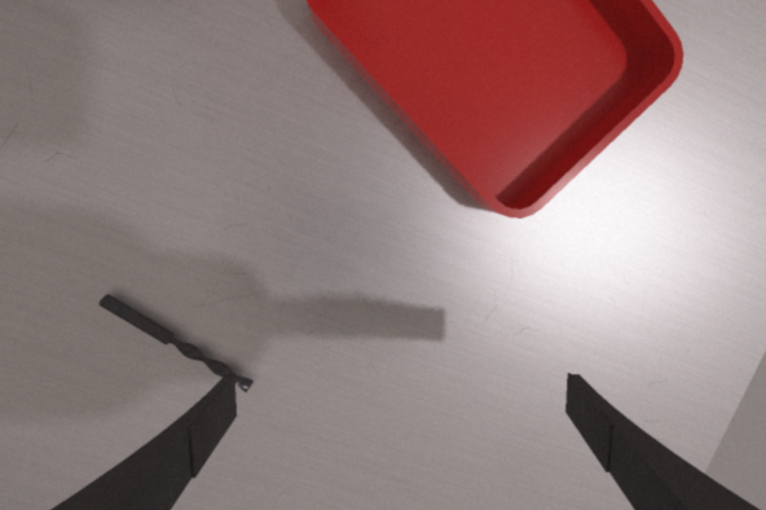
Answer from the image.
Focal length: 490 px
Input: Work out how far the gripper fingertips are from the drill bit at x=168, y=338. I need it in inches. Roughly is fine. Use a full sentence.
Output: From the end effector fingertips to the drill bit at x=168, y=338 it is 4 inches.
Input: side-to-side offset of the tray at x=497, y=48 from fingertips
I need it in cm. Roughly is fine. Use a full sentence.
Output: The lateral shift required before the jaws line up with the tray at x=497, y=48 is 3 centimetres to the right.
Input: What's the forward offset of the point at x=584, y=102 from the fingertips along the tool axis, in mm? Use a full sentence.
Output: Measured along the approach axis, the fingertips are short of the point at x=584, y=102 by 51 millimetres.
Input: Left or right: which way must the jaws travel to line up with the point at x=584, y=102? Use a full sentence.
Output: The point at x=584, y=102 is positioned to the gripper's right.
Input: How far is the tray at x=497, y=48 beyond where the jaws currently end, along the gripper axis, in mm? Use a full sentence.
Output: To be level with the tray at x=497, y=48, the gripper must still advance 48 millimetres.
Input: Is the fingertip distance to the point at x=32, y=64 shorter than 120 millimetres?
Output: no
